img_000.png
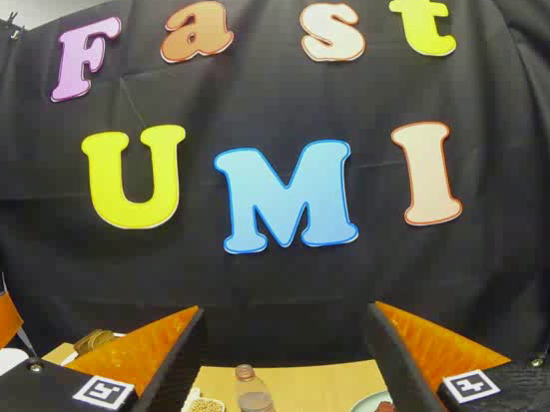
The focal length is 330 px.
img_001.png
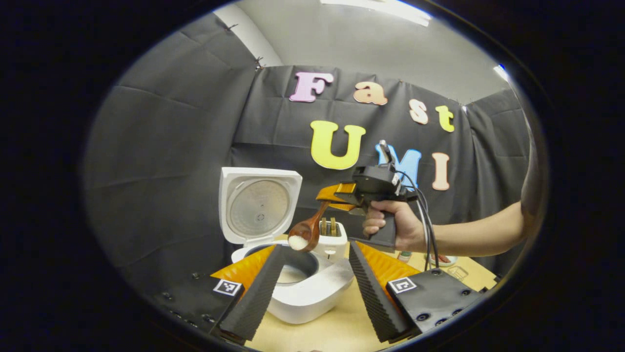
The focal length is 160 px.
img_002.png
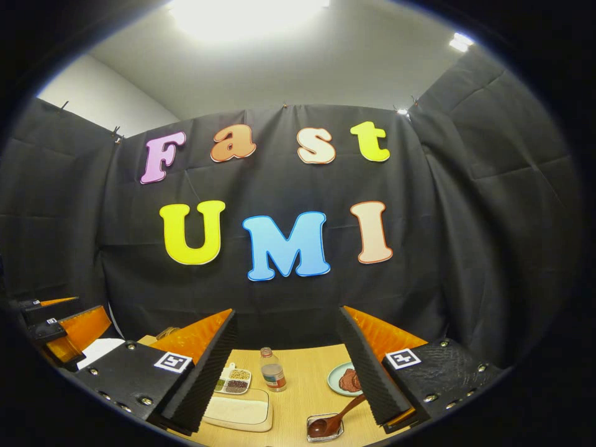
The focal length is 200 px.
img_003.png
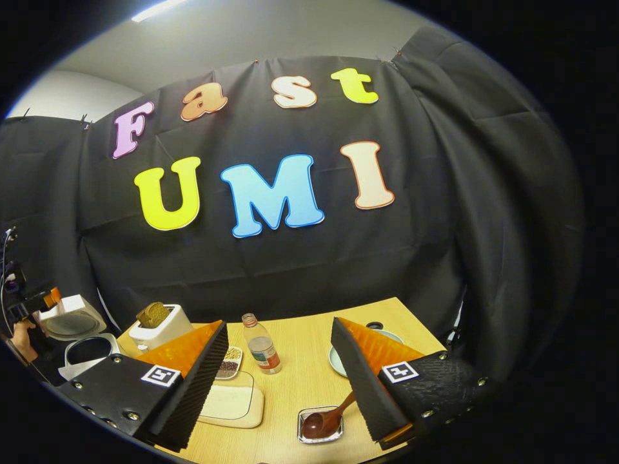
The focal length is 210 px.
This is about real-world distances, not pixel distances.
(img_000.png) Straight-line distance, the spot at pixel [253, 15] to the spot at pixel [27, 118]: 812 millimeters.
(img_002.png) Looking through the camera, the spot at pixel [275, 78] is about 1360 millimeters away.
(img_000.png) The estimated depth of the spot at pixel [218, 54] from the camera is 827 millimeters.
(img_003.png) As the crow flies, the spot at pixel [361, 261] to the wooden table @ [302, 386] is 550 millimeters.
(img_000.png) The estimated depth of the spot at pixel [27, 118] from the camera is 764 millimeters.
